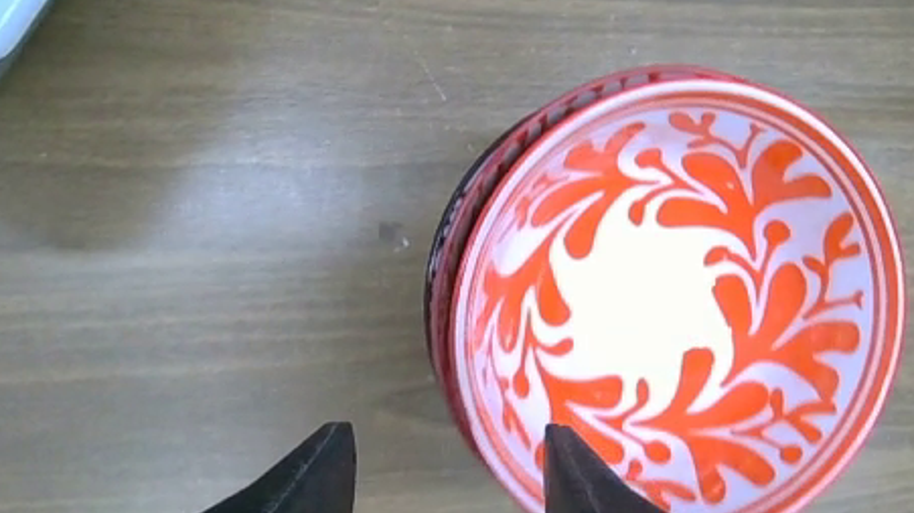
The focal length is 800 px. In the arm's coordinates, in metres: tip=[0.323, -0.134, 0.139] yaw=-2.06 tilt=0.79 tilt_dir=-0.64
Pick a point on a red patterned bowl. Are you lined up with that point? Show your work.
Red patterned bowl: at (667, 274)
Where the gripper would land if lowered straight down: (406, 365)
Offset right in the image ≈ 0.072 m
Offset up in the image ≈ 0.031 m
Image right, in the arm's axes = (cos(yaw), sin(yaw)) = (cos(-2.06), sin(-2.06)) = (-0.470, -0.883)
Image up, in the arm's axes = (-sin(yaw), cos(yaw)) = (0.883, -0.470)
Move = offset right × image right + offset up × image up = 0.072 × (-0.470, -0.883) + 0.031 × (0.883, -0.470) = (-0.006, -0.078) m
Goal = tip + move = (0.323, -0.134) + (-0.006, -0.078) = (0.317, -0.212) m
Distance to move = √((-0.006)² + (-0.078)²) = 0.078 m
Lined up (within 0.02 m)? 0.078 ≥ 0.02, so no
